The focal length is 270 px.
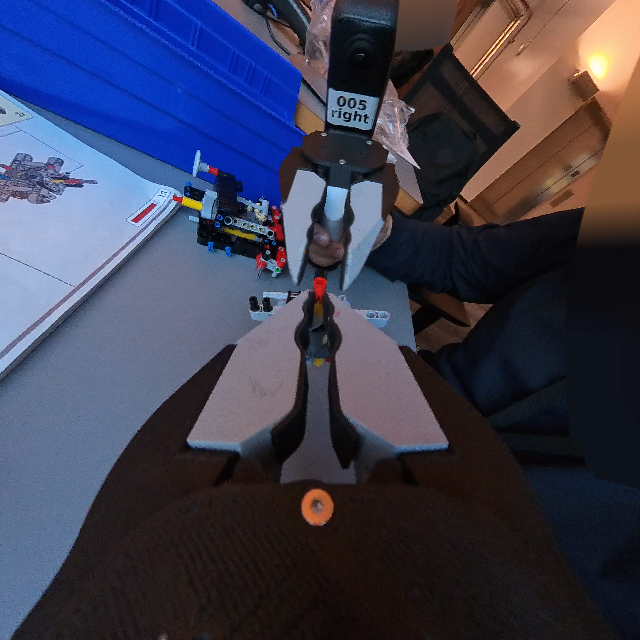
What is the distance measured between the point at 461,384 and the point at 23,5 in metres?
0.516

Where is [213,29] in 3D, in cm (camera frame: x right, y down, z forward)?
(-13.5, -36.6, 33.8)

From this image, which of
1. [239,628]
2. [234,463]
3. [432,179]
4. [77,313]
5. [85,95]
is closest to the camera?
[239,628]

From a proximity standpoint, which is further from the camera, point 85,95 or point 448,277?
point 448,277

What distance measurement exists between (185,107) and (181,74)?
0.079 ft

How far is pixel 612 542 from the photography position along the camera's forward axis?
208 mm

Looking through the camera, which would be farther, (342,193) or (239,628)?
(342,193)

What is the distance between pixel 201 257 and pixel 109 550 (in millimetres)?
231

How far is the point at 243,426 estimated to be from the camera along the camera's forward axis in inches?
2.69

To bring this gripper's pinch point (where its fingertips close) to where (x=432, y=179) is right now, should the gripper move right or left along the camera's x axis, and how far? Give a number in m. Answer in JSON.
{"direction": "right", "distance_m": 0.402}

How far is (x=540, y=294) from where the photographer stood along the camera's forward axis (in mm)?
312

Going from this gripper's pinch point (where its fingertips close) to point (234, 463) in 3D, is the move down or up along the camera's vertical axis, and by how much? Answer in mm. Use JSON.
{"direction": "down", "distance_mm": 48}

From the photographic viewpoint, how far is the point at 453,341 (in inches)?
78.13

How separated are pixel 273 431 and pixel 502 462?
54 millimetres

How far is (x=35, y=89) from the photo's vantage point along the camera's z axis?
219mm

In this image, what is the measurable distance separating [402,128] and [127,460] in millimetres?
671

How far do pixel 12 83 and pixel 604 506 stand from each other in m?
0.585

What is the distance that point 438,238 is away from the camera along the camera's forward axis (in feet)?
1.331

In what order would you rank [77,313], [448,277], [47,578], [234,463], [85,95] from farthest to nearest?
[448,277]
[85,95]
[77,313]
[47,578]
[234,463]

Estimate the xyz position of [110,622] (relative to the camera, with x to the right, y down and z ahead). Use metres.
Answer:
(-0.030, 0.043, 0.038)

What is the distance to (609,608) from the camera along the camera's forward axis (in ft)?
0.661

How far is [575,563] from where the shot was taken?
0.719ft

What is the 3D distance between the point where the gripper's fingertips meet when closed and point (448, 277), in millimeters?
361

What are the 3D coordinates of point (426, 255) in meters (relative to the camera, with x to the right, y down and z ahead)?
(0.159, -0.097, 0.403)

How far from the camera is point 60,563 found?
116 mm

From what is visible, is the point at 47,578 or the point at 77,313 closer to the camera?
the point at 47,578

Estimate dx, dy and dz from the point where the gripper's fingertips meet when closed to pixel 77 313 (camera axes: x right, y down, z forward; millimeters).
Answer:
(-152, 11, 16)
